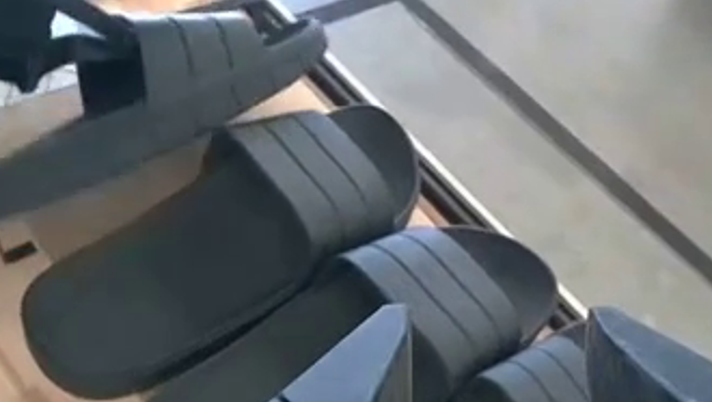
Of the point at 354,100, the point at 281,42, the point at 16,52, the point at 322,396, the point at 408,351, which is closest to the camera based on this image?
the point at 322,396

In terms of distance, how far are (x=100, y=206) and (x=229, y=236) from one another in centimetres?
9.2

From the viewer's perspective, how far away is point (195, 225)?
38.4cm

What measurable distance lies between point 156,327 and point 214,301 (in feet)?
0.10

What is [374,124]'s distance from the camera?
1.471 ft

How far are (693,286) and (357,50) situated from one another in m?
1.14

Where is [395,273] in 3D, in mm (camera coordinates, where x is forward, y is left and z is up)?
(356, -21, -37)

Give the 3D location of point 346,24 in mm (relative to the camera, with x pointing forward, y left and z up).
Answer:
(2133, 22, 525)

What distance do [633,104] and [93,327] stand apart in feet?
6.79

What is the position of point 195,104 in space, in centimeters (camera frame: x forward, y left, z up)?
(37.4, 8.0, 4.9)

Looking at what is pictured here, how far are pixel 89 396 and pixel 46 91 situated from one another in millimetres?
204

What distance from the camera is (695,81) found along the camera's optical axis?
7.398 feet

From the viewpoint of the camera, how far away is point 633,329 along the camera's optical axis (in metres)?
0.09

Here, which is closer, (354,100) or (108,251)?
(108,251)

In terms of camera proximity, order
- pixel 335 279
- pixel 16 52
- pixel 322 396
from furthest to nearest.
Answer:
pixel 335 279
pixel 16 52
pixel 322 396

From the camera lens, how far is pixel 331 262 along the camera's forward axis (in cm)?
37.0

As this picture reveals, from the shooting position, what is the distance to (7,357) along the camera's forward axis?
0.50 metres

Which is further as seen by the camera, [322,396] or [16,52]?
[16,52]

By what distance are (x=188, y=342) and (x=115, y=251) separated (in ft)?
0.21

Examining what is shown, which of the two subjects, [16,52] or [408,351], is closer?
[408,351]

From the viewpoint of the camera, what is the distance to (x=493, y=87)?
6.773ft

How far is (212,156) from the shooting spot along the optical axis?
0.41 meters

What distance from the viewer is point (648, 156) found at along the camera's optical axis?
6.519 feet
